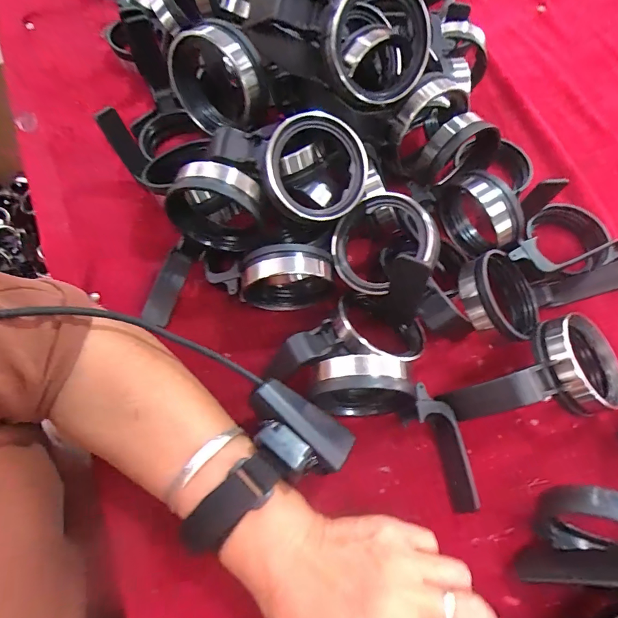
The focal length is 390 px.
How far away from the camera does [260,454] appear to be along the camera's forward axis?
0.235m

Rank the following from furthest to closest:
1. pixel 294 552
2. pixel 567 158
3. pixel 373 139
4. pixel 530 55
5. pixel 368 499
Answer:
pixel 530 55 > pixel 567 158 > pixel 373 139 > pixel 368 499 > pixel 294 552

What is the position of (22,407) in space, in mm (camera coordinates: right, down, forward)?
(-169, 58, 230)

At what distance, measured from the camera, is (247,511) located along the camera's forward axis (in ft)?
0.724

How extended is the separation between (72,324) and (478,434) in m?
0.286

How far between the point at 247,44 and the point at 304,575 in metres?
0.341

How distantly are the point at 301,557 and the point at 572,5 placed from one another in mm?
697

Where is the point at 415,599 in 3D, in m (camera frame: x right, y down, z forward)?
(0.054, 0.146, 0.196)

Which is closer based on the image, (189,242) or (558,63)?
(189,242)

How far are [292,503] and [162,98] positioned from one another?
1.314ft

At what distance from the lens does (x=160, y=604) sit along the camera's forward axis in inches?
9.62

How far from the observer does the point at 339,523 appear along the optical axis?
0.769 ft

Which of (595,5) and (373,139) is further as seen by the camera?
(595,5)

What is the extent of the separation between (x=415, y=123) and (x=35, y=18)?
1.747 feet

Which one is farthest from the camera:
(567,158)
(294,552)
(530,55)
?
(530,55)

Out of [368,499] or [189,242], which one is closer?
[368,499]

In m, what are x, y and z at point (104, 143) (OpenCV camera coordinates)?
(-0.217, -0.175, 0.413)

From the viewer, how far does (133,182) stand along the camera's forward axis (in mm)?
375

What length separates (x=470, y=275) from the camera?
29.7 cm

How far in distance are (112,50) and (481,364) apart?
1.810ft

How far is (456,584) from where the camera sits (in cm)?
20.7

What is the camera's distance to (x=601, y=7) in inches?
19.94

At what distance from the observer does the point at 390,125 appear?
29.1 centimetres
